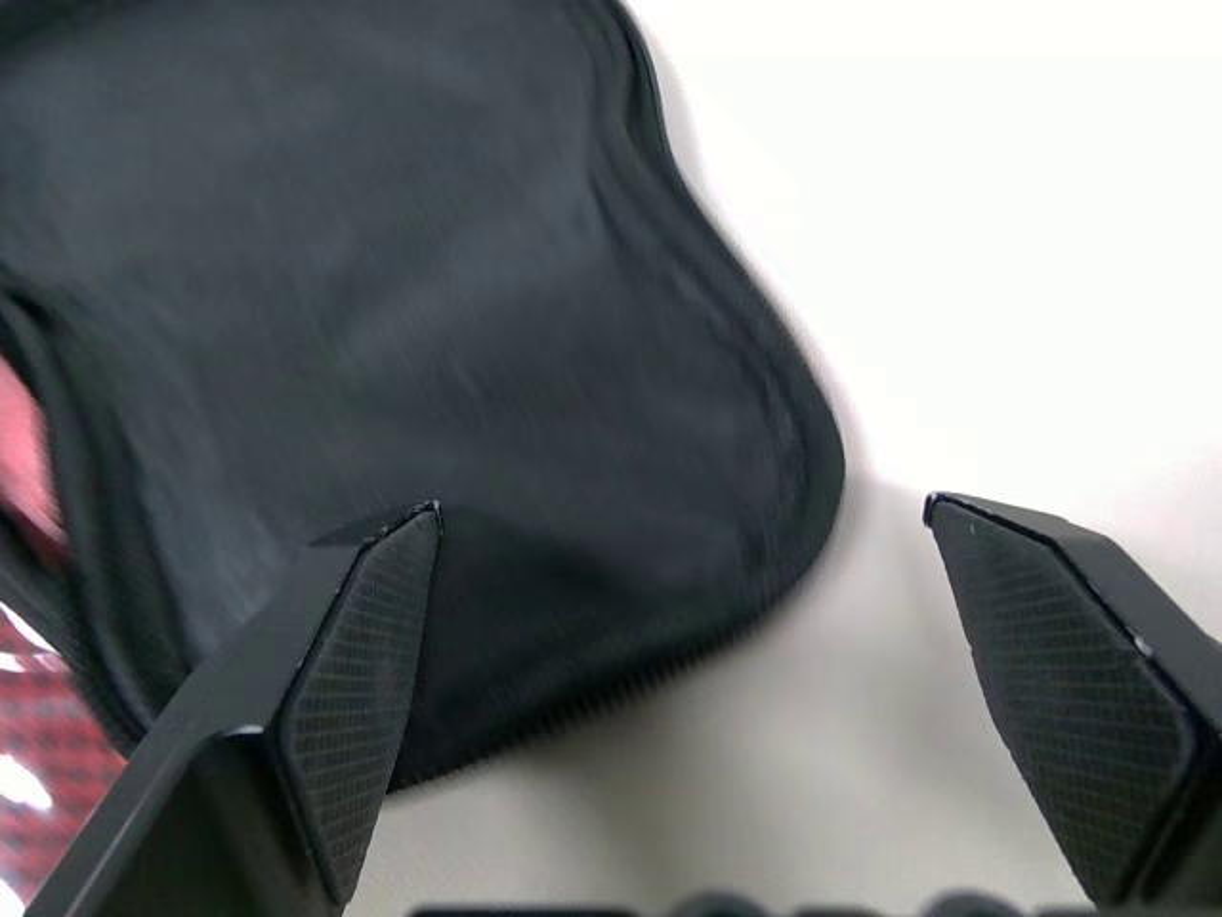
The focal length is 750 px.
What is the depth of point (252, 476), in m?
0.117
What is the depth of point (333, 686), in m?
0.067
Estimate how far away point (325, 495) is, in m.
0.112
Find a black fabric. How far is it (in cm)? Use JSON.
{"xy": [350, 258], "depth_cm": 14.7}
